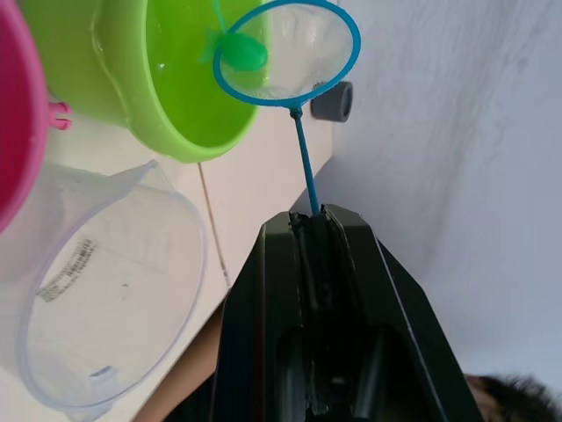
camera to pixel column 455, row 114 distance pls
Answer: 57.8 centimeters
camera to pixel column 271, row 266 distance pls
Answer: 6.5 centimeters
camera to pixel column 332, row 54 distance pls
Answer: 17.0 centimeters
camera to pixel column 504, row 46 distance pls
Answer: 49.6 centimeters
camera to pixel column 388, row 86 distance pls
Answer: 59.9 centimeters
camera to pixel column 121, row 35 distance pls
Answer: 13.9 centimeters
From this vantage point, how far off is pixel column 536, row 78?
Answer: 50.1 centimeters
